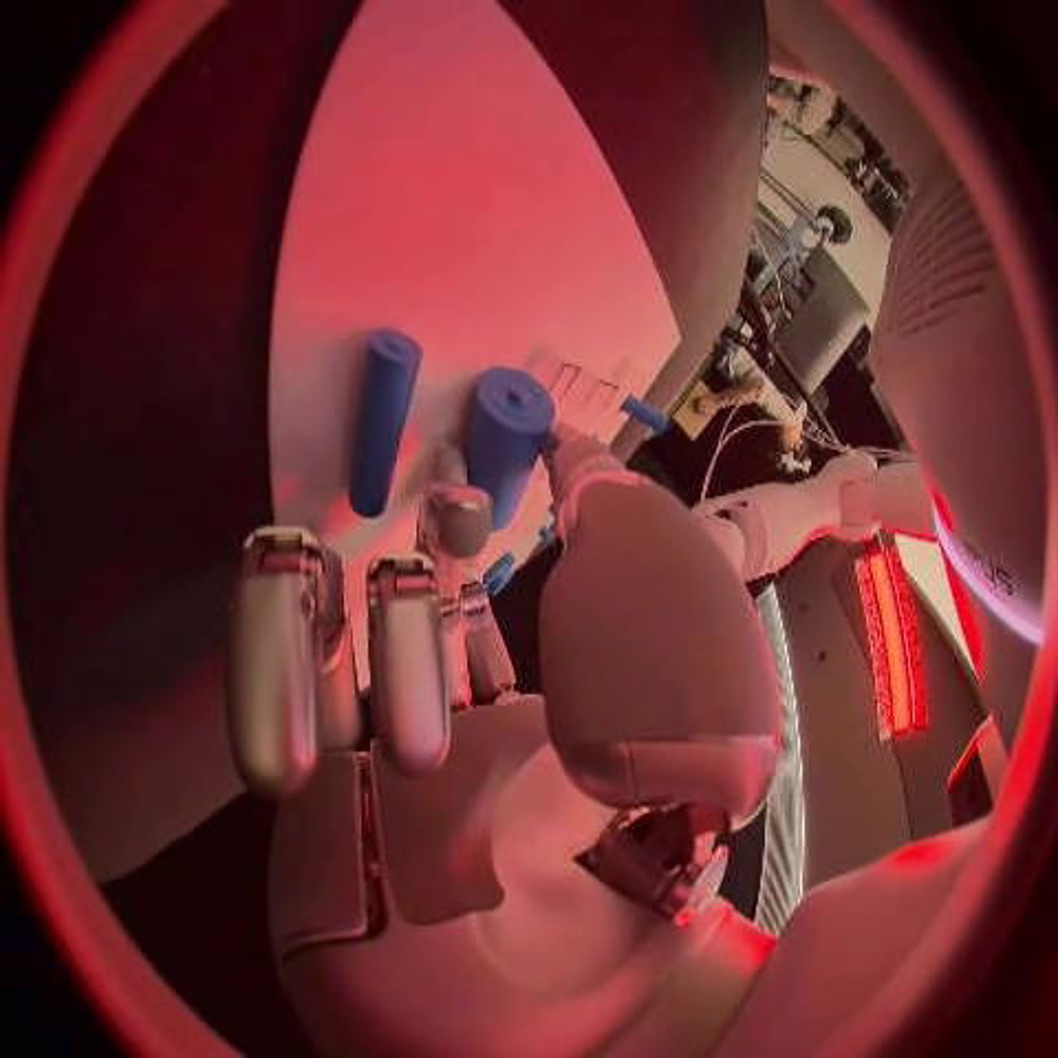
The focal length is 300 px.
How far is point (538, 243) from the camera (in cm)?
8.7
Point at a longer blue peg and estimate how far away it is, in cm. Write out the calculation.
Position in the image: (384, 417)
Edge pixels: (366, 517), (397, 332)
Apparent size = √((397 − 366)² + (517 − 332)²) = 188 px
Physical size ≈ 4.8 cm
Distance = focal length × physical size / apparent size = 300 × 4.8 / 188 = 7.7 cm
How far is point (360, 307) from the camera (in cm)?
6.1
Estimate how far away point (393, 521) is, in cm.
13.3
